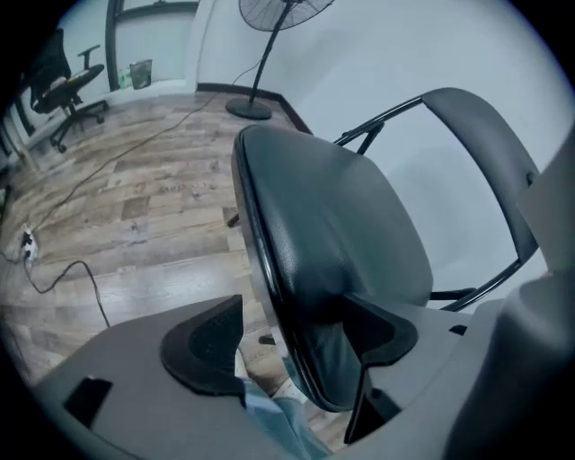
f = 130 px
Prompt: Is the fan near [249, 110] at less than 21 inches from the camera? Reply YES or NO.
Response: NO

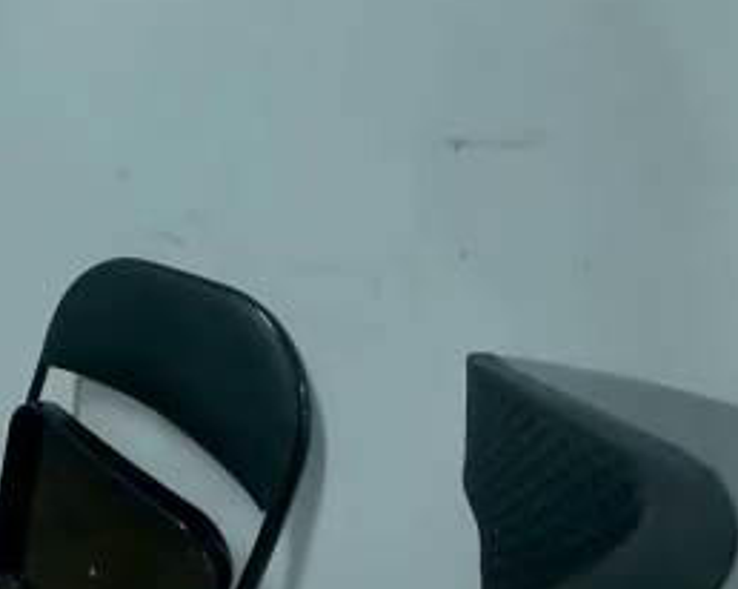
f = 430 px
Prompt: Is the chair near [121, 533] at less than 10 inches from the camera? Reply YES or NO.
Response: NO

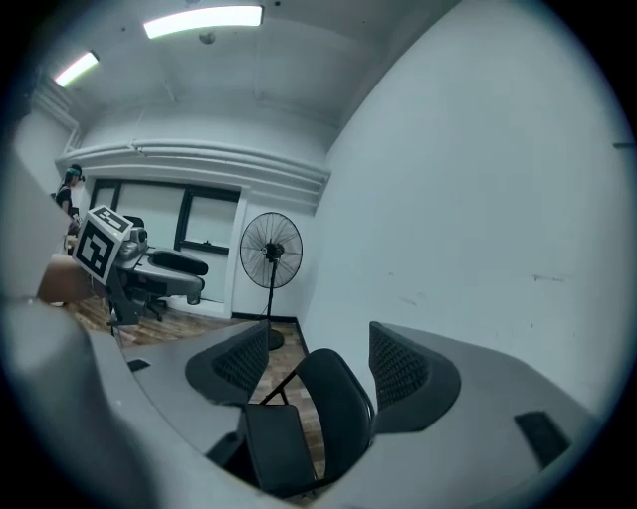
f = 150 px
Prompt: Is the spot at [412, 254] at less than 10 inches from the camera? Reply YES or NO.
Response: NO

